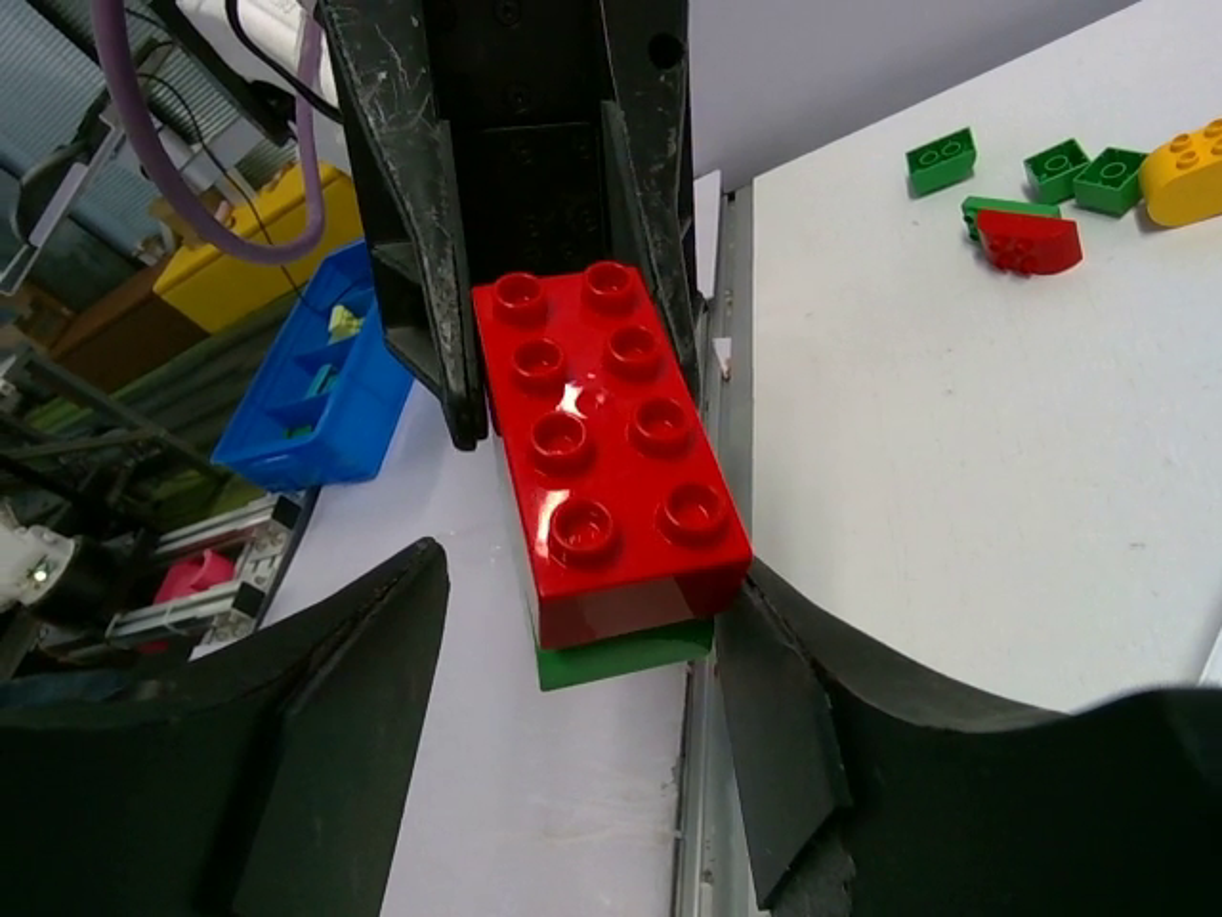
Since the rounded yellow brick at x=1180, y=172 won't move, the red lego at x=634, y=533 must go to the right in the image to meet it.
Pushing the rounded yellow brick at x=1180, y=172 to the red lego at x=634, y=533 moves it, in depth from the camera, closer
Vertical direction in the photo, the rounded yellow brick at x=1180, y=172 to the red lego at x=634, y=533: down.
